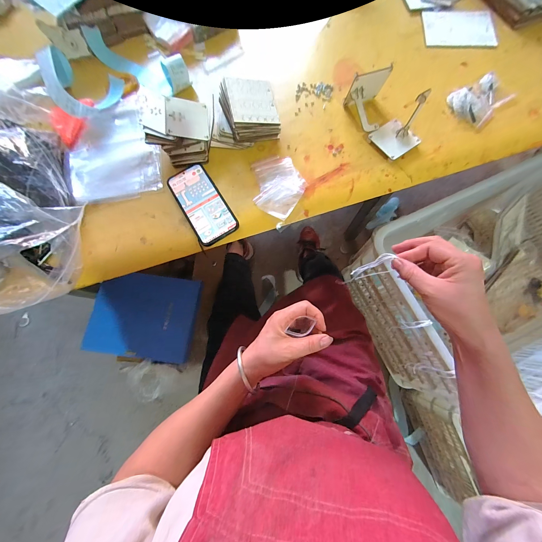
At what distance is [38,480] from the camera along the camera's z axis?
0.956m

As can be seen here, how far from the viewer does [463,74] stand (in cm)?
50.7

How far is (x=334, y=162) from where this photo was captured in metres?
0.452

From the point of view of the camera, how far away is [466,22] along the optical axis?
538 mm

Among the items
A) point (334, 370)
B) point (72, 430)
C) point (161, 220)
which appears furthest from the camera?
point (72, 430)

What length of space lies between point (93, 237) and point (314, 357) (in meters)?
0.498

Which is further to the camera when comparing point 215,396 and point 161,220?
point 161,220

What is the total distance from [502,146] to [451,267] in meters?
0.385

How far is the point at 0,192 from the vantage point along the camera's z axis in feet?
1.025

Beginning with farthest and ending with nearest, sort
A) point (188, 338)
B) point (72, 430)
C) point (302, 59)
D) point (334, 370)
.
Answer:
point (72, 430), point (188, 338), point (302, 59), point (334, 370)

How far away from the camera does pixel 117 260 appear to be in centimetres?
40.8

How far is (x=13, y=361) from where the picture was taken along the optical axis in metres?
1.110

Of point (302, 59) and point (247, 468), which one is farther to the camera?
point (302, 59)

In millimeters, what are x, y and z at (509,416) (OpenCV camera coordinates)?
(268, 164, 256)

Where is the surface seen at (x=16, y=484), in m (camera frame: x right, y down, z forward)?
(-1.051, 0.883, 0.943)

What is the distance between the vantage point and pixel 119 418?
103.0 cm

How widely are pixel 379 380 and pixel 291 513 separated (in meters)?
0.359

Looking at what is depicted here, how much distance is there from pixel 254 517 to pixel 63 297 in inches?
52.31

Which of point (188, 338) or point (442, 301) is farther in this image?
point (188, 338)

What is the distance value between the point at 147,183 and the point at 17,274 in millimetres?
265

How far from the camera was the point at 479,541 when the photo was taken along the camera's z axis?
250 millimetres

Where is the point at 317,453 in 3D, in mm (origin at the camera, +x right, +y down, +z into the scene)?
(51, 200, 250)

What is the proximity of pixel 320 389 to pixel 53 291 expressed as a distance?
1.522 feet
